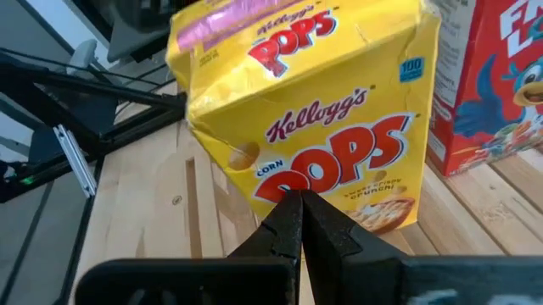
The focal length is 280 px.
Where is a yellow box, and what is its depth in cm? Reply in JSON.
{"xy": [308, 109], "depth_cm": 8.0}
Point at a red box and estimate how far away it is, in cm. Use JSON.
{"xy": [487, 107], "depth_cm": 12.1}
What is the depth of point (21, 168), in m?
0.663
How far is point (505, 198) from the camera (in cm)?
14.8
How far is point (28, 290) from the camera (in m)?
0.461
